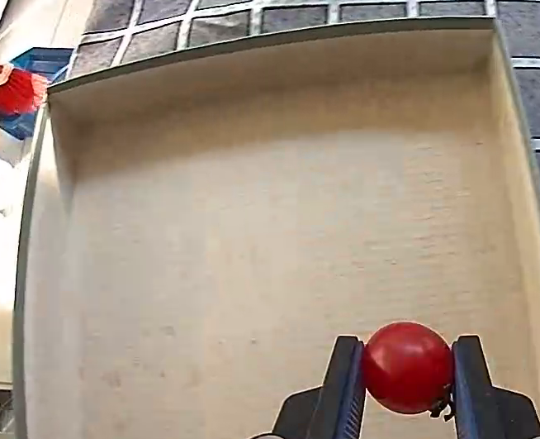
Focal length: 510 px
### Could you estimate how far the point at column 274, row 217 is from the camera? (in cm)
21.4 cm

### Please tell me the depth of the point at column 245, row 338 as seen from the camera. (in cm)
20.1 cm

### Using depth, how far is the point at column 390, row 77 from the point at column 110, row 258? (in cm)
15.2 cm

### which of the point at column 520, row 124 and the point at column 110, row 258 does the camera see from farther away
The point at column 110, row 258

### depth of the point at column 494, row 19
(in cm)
18.0 cm

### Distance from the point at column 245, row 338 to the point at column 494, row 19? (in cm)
16.3 cm

